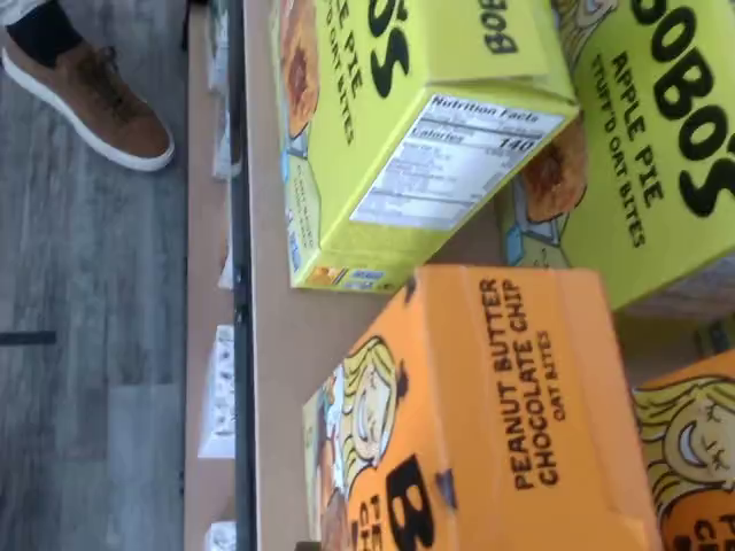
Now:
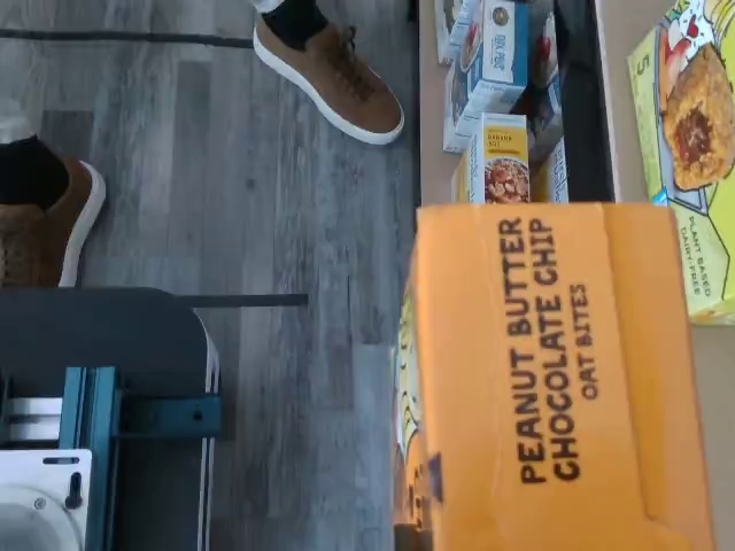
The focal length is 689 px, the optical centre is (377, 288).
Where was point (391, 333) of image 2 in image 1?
[156, 371]
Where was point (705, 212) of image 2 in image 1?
[305, 156]
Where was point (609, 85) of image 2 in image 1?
[248, 42]
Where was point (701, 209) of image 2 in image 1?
[303, 153]
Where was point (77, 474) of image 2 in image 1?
out of view
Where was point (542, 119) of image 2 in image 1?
hidden
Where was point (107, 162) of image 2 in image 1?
out of view
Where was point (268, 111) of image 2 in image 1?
[17, 133]
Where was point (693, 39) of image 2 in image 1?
out of view
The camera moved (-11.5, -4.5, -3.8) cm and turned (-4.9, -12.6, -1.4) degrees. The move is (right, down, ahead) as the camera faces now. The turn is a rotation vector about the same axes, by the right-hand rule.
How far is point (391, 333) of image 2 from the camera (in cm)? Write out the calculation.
In image 1: (156, 371)
Lens distortion: small
With the camera's turn undone = (156, 371) rotated by (4.9, 12.6, 1.4) degrees = (314, 306)
Parallax in x = 314 − 391 = -77 px
Pixels from centre = 314 − 377 = -63 px
Depth = (focal length × move right − pixels from centre × move ahead) ÷ parallax = (689 × (-11.5) − (-63) × (-3.8)) ÷ (-77) = (-7923.5 − 239.4) ÷ (-77) = -8162.9 ÷ (-77) = 106.0 cm
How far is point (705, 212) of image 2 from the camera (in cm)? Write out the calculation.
In image 1: (305, 156)
Lens distortion: small
With the camera's turn undone = (305, 156) rotated by (4.9, 12.6, 1.4) degrees = (461, 93)
Parallax in x = 461 − 705 = -244 px
Pixels from centre = 461 − 377 = 84 px
Depth = (focal length × move right − pixels from centre × move ahead) ÷ parallax = (689 × (-11.5) − 84 × (-3.8)) ÷ (-244) = (-7923.5 − (-319.2)) ÷ (-244) = -7604.3 ÷ (-244) = 31.2 cm
